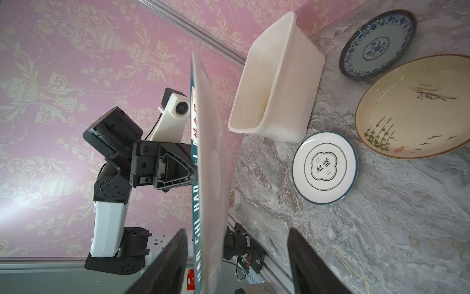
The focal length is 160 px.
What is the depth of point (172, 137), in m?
0.276
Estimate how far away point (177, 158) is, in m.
0.236
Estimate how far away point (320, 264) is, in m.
0.070
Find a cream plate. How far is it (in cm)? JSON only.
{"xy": [413, 117], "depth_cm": 30.5}
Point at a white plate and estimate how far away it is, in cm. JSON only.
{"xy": [325, 165], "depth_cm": 43.0}
